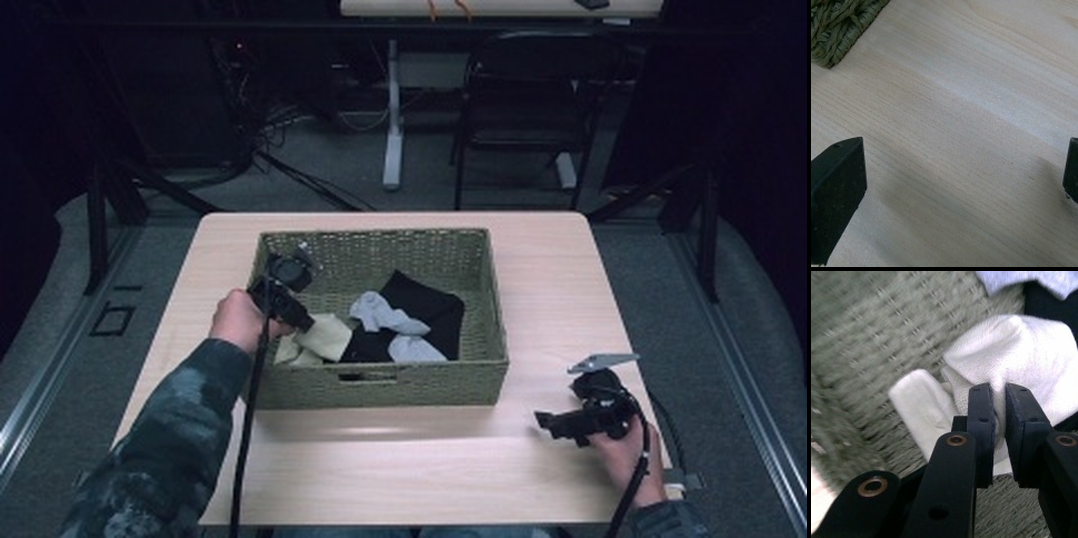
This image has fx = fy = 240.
[request] I'm trying to tell which is farther from the camera, the cream sock at pixel column 1034, row 359 or the basket wall at pixel column 812, row 342.
[reply] That would be the basket wall.
[request] What is the distance between the cream sock at pixel column 1034, row 359 and the basket wall at pixel column 812, row 342, measured point to point?
[reply] The distance is about 0.164 metres.
[request] What's the camera depth reading for point column 1047, row 364?
[reply] Somewhere near 0.132 metres.
[request] Check if point column 942, row 444 is closer to camera than point column 850, row 467.
[reply] Yes.
[request] How far away does point column 1060, row 293 sit from the point where this was shot?
[reply] I'd estimate 0.152 metres.
[request] Depth to point column 1030, row 519, please.
[reply] Approximately 0.178 metres.
[request] distance from camera to point column 1012, row 333?
[reply] The depth is 0.129 metres.
